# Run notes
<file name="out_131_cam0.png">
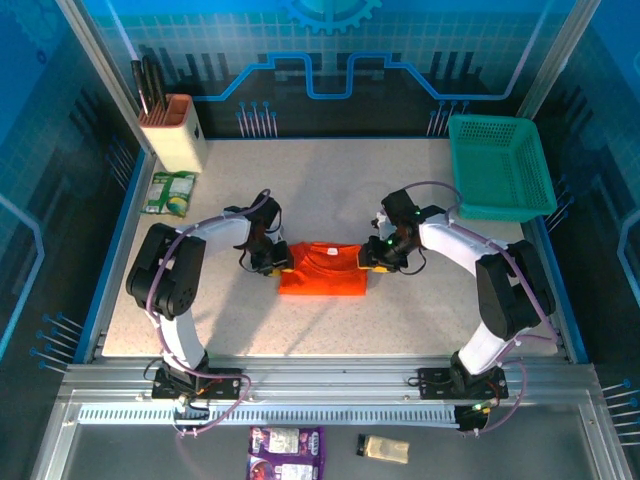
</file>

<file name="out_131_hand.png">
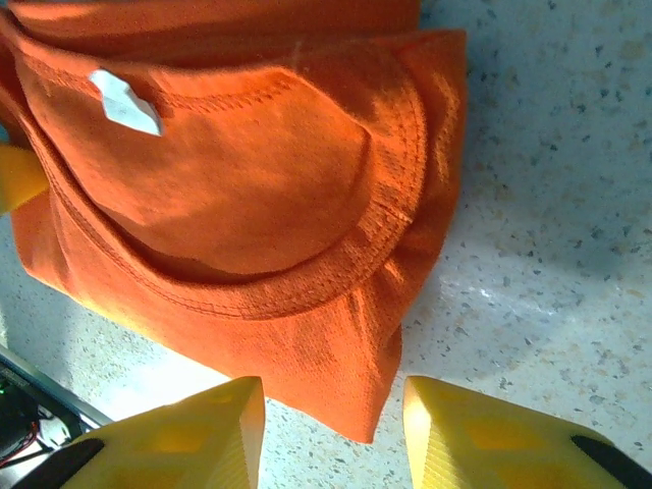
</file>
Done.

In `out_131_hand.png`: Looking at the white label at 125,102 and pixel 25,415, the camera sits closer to the white label at 125,102.
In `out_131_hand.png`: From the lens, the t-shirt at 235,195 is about 0.121 m away.
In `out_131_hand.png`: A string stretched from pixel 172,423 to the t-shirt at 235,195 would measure 0.069 m.
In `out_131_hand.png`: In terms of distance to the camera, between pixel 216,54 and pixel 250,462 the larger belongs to pixel 216,54.
